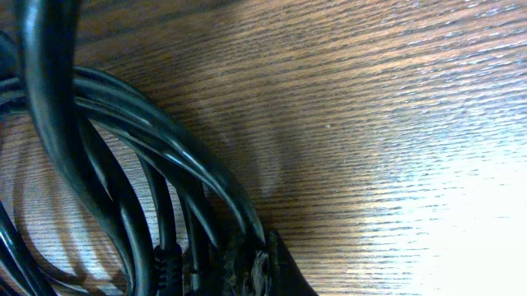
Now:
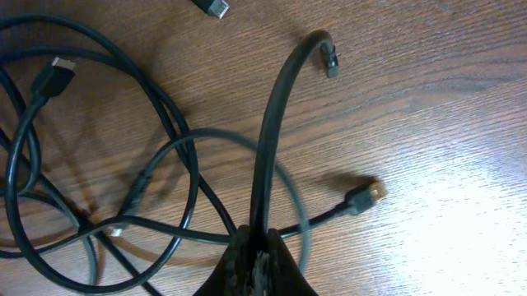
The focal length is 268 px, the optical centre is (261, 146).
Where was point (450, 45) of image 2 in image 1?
out of view
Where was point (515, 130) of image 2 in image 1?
out of view
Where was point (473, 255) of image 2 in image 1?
out of view
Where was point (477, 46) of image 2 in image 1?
out of view
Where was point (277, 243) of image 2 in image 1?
on the gripper
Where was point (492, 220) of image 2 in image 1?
out of view
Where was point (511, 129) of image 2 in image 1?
out of view
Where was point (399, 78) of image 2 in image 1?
out of view
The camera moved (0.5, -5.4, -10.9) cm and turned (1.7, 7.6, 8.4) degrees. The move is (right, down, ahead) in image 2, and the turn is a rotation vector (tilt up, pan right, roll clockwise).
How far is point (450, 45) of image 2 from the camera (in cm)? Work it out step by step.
Match in image 1: out of view, so can't triangulate
Depth ≈ 16.6 cm
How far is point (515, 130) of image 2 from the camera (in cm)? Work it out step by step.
Match in image 1: out of view, so can't triangulate
Depth ≈ 17.1 cm
